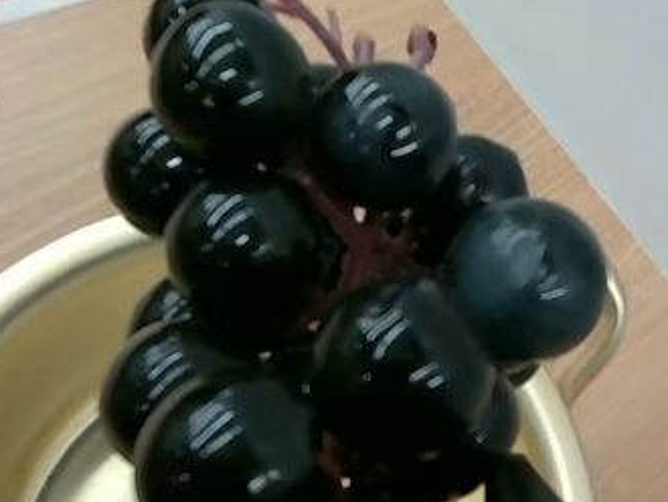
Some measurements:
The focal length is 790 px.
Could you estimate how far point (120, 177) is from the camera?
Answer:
around 11.2 centimeters
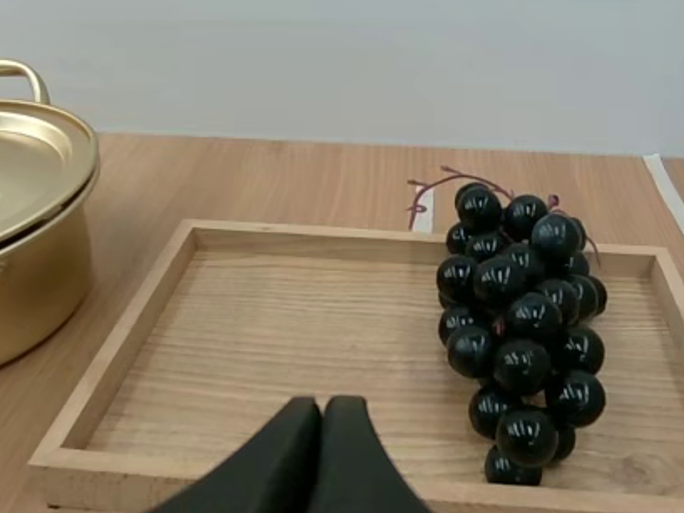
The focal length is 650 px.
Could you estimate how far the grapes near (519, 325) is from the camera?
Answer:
around 23.6 centimeters
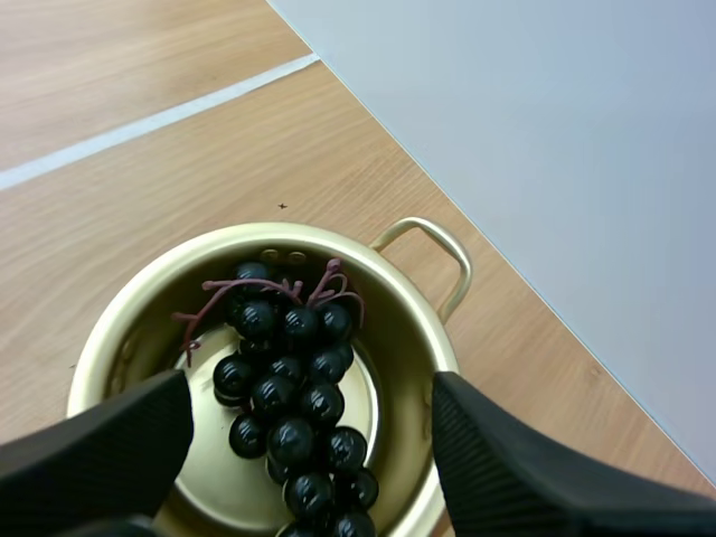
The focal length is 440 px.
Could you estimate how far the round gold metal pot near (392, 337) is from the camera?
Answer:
around 22.7 centimeters
